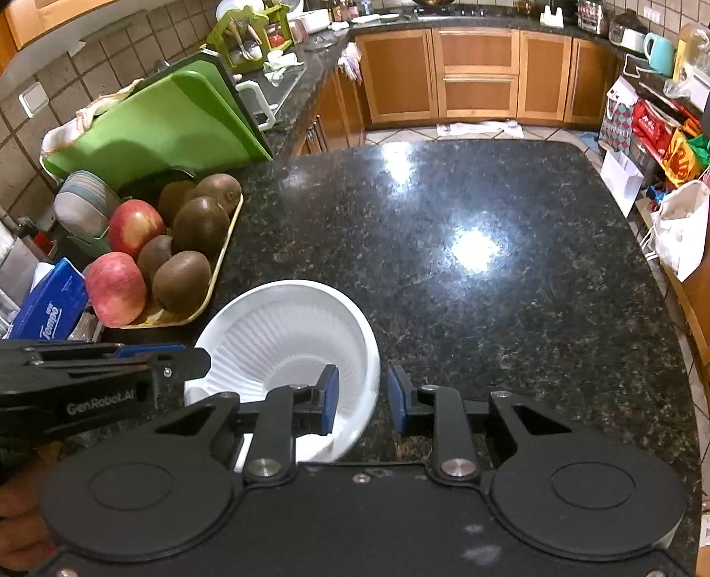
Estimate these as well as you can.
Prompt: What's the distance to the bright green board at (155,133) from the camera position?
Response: about 38.8 cm

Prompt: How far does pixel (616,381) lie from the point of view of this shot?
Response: about 20.0 cm

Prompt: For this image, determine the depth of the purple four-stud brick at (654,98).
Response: no purple four-stud brick in view

